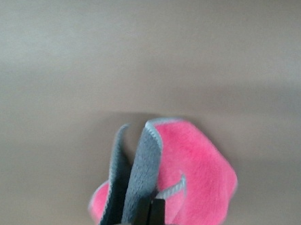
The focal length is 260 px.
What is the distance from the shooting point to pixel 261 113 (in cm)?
26.9

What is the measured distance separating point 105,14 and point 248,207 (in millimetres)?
259

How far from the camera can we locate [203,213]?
0.783 ft

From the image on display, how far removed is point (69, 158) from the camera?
29.6cm

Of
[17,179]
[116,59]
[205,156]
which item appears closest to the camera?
[205,156]

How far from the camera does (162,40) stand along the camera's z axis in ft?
0.869

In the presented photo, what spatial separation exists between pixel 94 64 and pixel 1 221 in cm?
21.8

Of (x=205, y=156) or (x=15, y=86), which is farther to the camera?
(x=15, y=86)

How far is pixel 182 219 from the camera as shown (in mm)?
219

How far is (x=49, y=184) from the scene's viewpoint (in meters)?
0.304

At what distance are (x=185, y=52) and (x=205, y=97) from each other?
5.0cm

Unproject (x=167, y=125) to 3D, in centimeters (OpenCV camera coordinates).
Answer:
(1.6, 1.3, 24.6)

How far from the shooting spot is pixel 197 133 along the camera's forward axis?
9.98 inches

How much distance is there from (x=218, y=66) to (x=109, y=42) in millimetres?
113

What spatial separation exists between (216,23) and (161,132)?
122mm

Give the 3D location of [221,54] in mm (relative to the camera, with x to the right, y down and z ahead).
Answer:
(72, -59, 262)

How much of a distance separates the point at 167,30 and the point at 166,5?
0.024 meters

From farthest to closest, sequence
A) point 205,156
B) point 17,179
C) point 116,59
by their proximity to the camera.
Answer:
point 17,179 → point 116,59 → point 205,156

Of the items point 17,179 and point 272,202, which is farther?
point 17,179

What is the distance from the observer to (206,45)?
262mm

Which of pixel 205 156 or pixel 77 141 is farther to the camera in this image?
pixel 77 141

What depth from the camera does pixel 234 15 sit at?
0.255m

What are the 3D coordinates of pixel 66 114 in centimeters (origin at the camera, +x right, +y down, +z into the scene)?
(-8.9, 0.2, 28.7)
